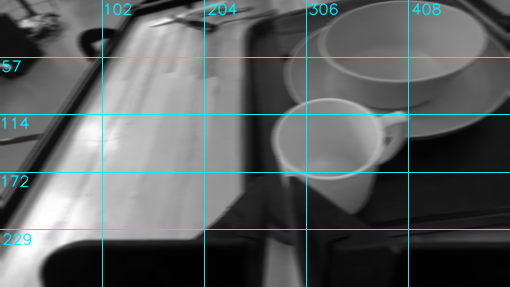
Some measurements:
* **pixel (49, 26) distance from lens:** 3.51 m
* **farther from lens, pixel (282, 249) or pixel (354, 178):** pixel (282, 249)
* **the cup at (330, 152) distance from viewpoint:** 0.26 m
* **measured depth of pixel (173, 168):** 0.34 m
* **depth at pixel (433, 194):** 0.24 m
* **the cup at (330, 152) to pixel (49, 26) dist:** 4.67 m
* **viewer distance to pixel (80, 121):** 0.47 m
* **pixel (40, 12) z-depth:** 3.73 m
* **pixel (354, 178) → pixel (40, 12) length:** 5.18 m
